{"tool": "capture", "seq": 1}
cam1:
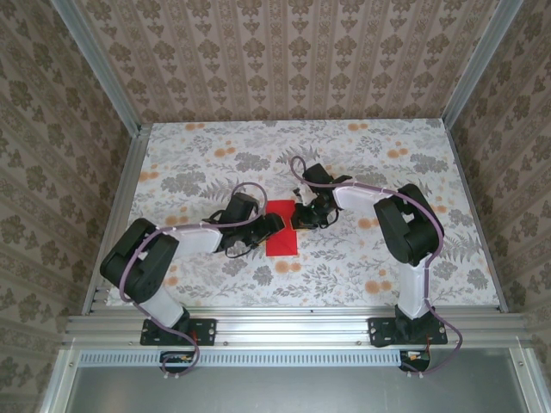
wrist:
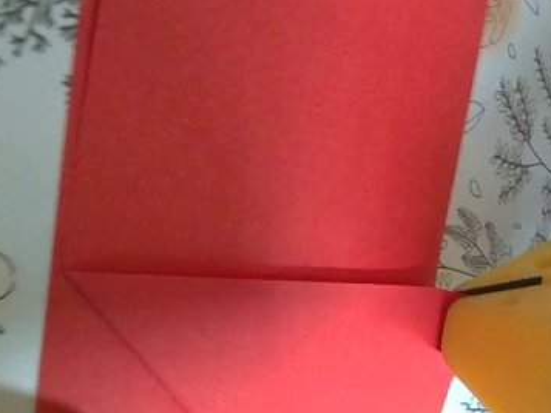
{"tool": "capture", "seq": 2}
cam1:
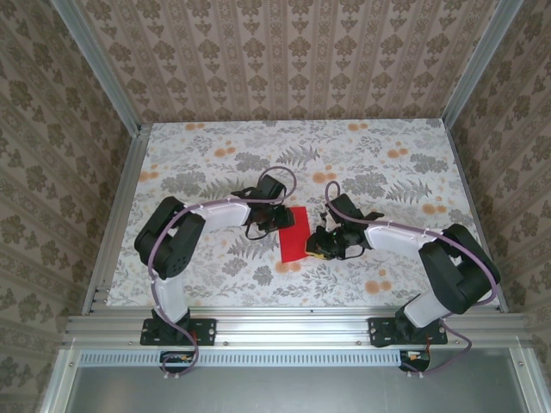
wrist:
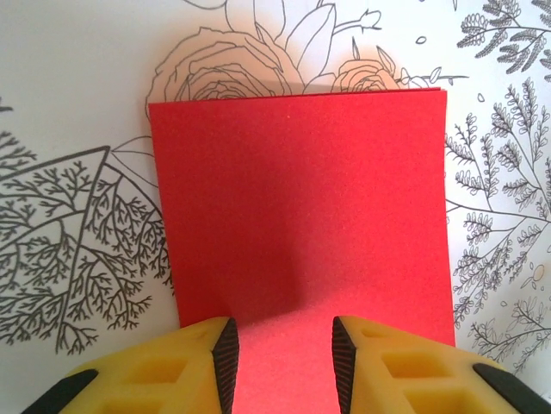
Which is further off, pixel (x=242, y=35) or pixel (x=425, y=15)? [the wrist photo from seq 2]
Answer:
pixel (x=425, y=15)
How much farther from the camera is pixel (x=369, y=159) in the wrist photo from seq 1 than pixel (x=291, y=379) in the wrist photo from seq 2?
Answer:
21 millimeters
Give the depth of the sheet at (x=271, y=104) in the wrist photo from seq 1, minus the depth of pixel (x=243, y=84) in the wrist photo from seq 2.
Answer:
25 millimeters
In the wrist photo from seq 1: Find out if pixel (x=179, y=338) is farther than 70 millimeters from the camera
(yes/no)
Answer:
yes
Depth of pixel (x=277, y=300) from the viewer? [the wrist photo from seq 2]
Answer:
96 millimeters
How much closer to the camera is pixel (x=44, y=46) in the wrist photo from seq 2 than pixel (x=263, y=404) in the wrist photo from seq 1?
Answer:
54 millimeters
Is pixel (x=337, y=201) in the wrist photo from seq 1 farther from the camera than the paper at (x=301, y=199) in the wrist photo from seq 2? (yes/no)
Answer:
yes
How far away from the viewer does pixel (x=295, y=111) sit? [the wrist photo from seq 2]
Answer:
87 millimeters
